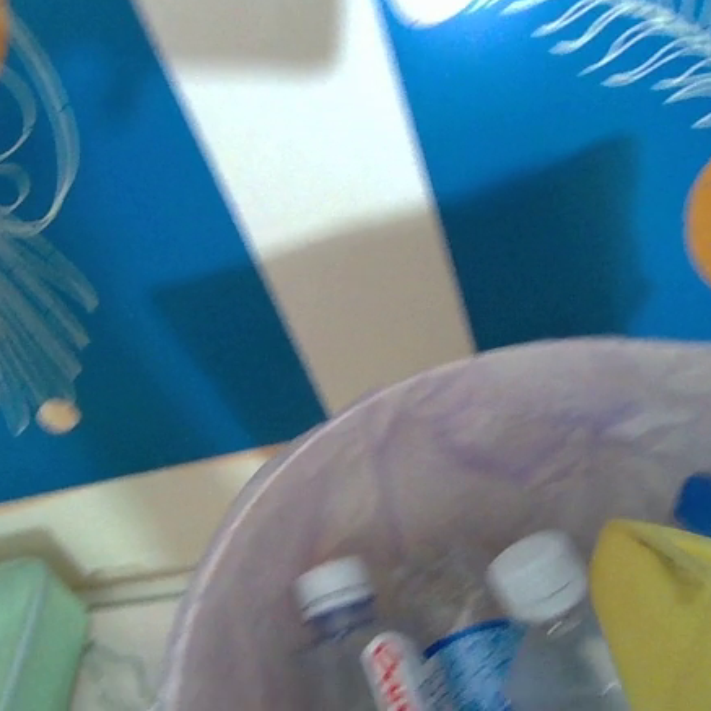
If a conveyor moved the white cap at pixel x=539, y=576 sideways until it reached the gripper, would it carry the white cap at pixel x=539, y=576 right or left in the camera image?
Answer:
left
Turn this photo upside down. Is the gripper then to the left or right of the white-capped bottle at pixel x=565, y=671?
Answer:
right
If someone wants to set a spoon beside the white-capped bottle at pixel x=565, y=671 on the side opposite the gripper, which side, left or right, in the camera's view should they use?
Answer:
right
